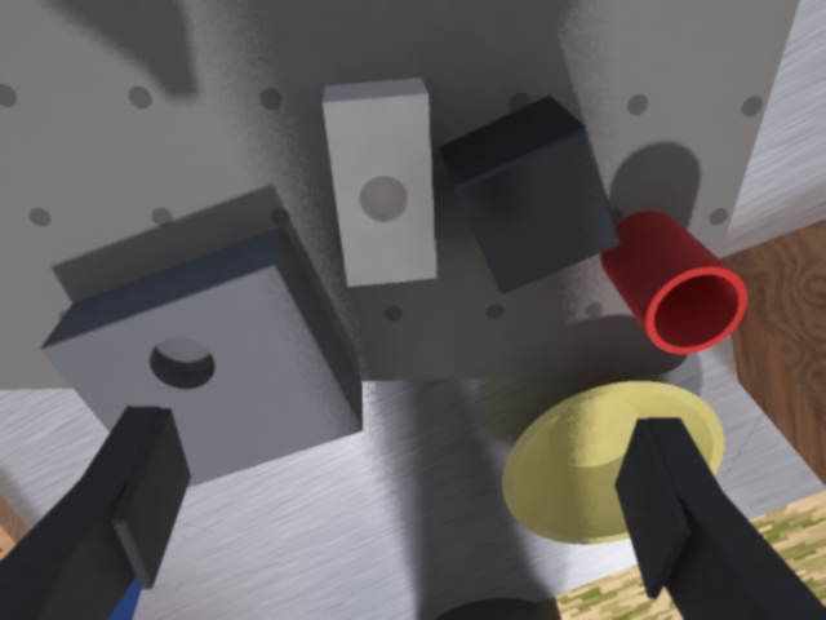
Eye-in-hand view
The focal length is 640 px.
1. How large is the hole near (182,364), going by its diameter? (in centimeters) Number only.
2.2
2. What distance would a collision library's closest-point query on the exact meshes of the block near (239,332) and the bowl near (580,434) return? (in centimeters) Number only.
6.1
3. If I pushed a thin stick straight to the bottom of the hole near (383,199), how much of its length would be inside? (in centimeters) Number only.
0.6
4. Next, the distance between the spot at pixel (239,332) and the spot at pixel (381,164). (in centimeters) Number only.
7.4
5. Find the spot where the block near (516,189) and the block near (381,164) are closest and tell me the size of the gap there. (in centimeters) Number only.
0.4
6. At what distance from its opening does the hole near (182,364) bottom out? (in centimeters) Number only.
1.0
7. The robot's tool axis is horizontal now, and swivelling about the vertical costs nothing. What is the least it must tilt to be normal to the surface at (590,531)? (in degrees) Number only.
41
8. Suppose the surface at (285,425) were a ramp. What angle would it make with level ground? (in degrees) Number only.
0
